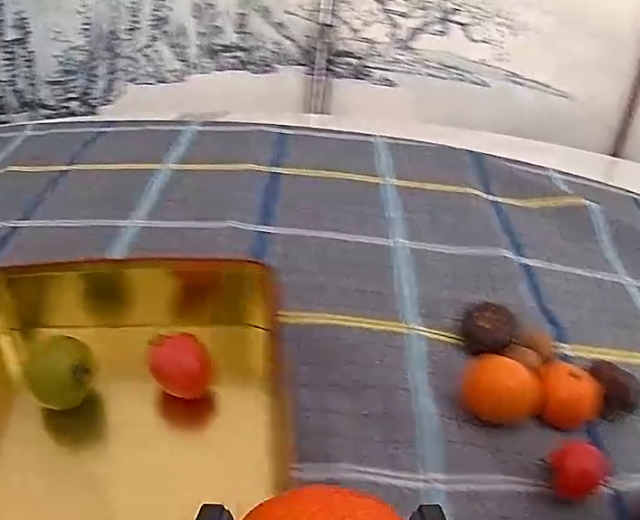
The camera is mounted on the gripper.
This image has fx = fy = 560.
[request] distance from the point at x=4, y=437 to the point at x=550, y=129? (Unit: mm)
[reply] About 833 mm.
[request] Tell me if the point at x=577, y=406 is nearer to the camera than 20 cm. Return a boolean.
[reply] False
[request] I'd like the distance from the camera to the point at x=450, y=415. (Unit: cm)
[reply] About 28.5 cm.
